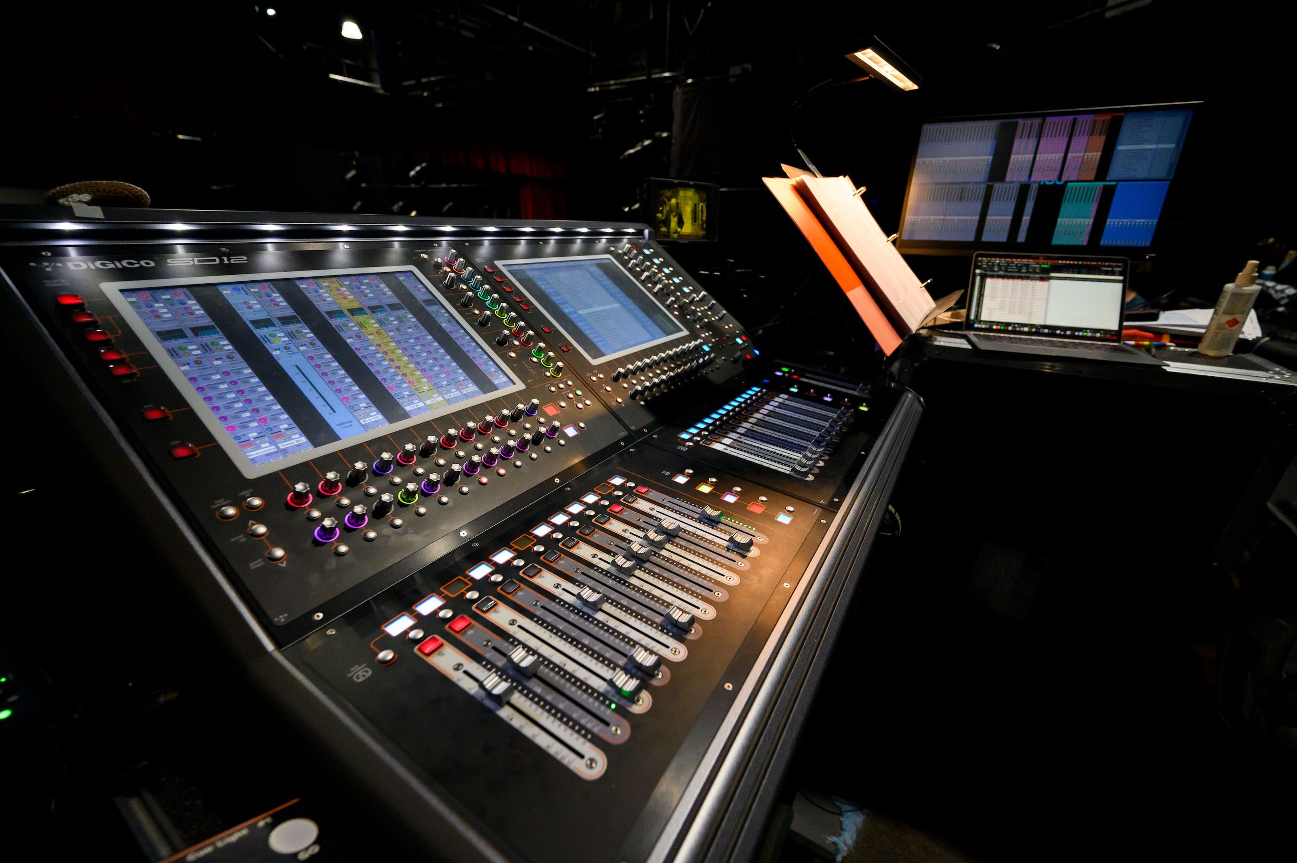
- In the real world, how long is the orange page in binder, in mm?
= 278
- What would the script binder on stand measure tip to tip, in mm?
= 298
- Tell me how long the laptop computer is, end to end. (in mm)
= 349
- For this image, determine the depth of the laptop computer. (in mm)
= 1037
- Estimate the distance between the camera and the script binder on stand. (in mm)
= 849
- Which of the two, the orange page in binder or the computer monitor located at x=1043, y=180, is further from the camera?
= computer monitor
